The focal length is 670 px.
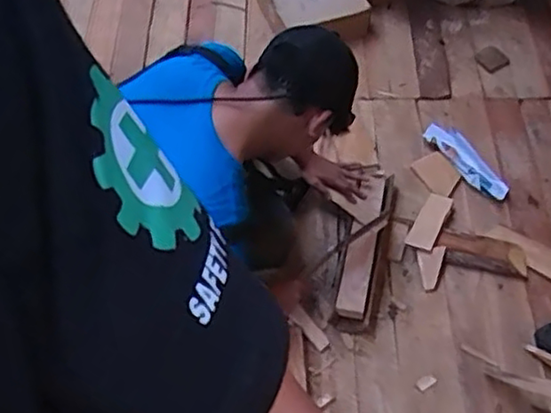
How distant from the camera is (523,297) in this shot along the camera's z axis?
1.494 metres

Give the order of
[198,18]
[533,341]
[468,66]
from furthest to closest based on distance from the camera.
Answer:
[198,18] → [468,66] → [533,341]

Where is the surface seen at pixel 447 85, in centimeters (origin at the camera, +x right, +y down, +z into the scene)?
(47.9, -33.7, 186.2)

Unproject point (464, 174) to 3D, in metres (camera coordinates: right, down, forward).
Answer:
(0.470, -0.080, 1.661)

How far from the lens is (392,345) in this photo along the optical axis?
4.644ft

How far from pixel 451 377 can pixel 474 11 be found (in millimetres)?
1129

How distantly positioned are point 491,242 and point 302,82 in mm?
701

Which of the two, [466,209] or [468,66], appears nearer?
[466,209]

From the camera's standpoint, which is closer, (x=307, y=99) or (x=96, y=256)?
(x=96, y=256)

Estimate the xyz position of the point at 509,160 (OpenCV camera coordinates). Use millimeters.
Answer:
(597, -118, 1698)

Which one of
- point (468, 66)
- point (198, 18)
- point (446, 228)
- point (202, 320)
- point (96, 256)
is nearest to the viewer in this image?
point (96, 256)

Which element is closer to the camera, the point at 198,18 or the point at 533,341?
the point at 533,341

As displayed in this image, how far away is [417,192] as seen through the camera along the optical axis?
164.4cm

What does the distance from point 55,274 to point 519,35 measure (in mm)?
1912

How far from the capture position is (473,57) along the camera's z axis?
6.334 ft

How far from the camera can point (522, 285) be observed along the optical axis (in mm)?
1503

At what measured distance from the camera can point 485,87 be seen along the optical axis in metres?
1.898

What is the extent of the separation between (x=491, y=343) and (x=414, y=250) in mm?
267

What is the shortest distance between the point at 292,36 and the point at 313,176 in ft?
1.659

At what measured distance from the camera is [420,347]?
1.418 metres

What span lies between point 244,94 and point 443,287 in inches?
26.40

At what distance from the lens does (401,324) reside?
1448mm

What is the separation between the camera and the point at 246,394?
26.0 cm
